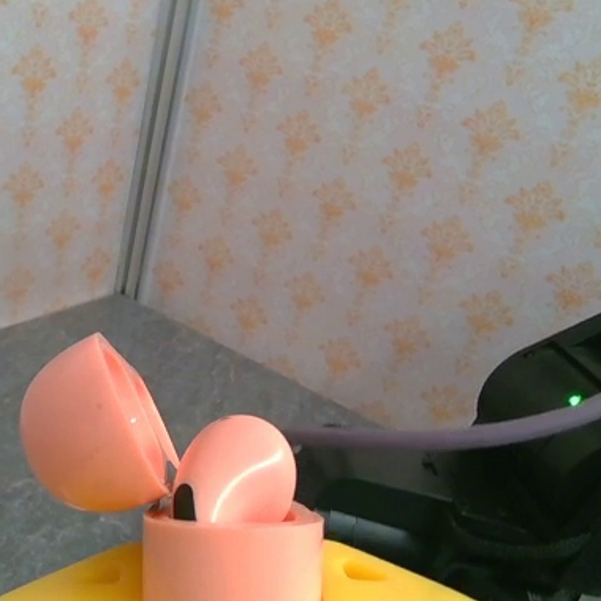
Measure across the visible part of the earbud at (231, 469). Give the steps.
True span ≈ 1.5 cm
Edge pixels: (177, 469), (294, 469)
Span in the image = 294 − 177 = 117 px
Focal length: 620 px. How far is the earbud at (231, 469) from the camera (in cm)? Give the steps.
Distance from the camera = focal length × true span ÷ span in the image = 620 × 1.5 ÷ 117 = 7.9 cm
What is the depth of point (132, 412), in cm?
6.6
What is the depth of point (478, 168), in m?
0.663
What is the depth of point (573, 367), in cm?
24.3
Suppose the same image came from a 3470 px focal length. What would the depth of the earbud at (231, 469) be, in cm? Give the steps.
Distance from the camera = focal length × true span ÷ span in the image = 3470 × 1.5 ÷ 117 = 44.5 cm
